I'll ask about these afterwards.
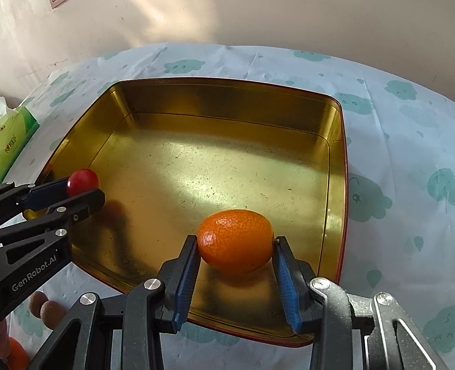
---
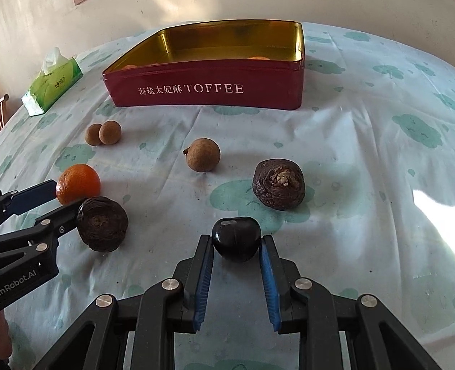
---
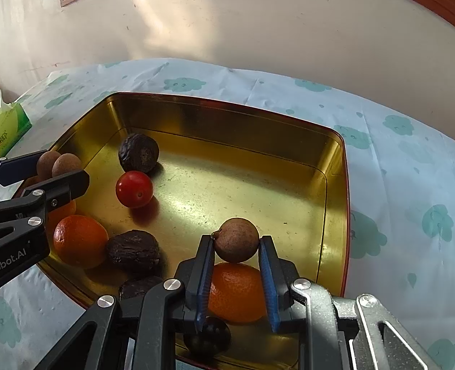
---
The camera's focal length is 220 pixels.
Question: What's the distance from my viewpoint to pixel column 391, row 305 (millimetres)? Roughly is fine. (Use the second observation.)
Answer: 89 millimeters

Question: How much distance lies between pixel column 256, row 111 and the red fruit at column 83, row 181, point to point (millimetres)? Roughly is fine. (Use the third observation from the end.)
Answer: 164 millimeters

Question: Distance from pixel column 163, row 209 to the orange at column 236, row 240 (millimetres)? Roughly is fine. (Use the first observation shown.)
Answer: 92 millimeters

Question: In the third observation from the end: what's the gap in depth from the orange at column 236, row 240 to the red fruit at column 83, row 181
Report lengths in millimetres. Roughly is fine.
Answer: 52 millimeters

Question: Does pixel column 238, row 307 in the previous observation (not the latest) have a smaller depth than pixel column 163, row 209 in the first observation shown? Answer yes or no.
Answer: yes

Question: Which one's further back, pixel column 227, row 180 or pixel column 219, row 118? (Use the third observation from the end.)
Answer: pixel column 219, row 118

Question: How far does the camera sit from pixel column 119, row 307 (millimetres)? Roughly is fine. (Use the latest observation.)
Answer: 67 millimeters

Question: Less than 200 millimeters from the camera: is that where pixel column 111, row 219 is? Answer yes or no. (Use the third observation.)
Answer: yes

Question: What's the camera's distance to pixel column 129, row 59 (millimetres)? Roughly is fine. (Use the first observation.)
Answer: 346 millimeters

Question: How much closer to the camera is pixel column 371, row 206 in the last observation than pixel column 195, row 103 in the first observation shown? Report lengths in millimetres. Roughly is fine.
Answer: 43 millimeters

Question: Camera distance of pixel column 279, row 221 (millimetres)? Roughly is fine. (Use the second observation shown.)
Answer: 137 millimeters

